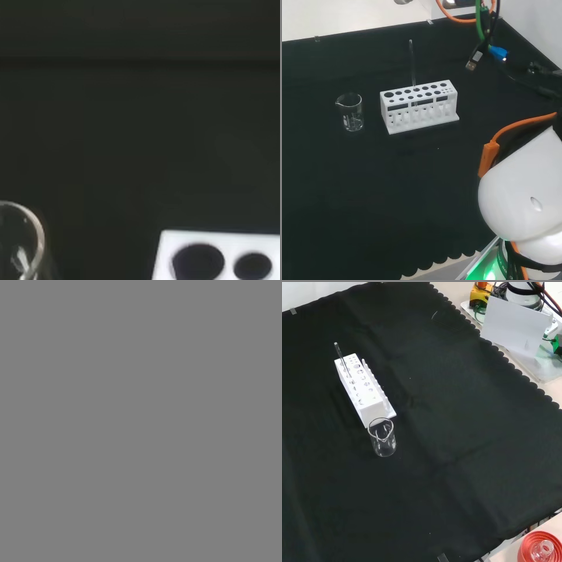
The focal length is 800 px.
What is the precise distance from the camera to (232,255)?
433mm

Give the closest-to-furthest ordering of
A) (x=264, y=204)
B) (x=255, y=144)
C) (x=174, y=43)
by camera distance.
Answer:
(x=264, y=204) → (x=255, y=144) → (x=174, y=43)

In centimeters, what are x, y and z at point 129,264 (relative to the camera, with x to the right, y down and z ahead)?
(-0.7, 8.5, 54.8)

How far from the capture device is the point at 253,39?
68.9cm

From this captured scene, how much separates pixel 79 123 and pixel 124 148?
1.91 inches

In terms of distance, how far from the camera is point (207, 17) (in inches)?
28.25

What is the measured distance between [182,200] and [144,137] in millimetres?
72

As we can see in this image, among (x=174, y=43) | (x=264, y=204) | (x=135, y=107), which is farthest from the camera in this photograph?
(x=174, y=43)

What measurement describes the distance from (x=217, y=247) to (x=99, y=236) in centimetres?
14.9

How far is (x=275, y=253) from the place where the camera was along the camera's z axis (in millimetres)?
431

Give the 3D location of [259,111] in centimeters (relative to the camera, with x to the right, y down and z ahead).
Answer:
(9.4, -2.3, 62.9)

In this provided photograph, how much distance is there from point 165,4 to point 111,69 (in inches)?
3.74

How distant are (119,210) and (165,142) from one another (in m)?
0.072

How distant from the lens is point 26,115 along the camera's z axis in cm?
66.3

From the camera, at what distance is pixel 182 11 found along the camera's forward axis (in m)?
0.729

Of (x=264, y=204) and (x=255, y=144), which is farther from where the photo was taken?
(x=255, y=144)

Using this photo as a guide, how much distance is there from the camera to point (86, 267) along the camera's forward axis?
0.552m

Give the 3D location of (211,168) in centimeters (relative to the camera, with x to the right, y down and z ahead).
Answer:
(5.3, 2.1, 59.6)

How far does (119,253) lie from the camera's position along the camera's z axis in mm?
557

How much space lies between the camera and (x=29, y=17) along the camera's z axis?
0.751m

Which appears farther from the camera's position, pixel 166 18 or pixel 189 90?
pixel 166 18

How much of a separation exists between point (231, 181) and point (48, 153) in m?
0.144

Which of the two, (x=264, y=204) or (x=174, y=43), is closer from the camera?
(x=264, y=204)
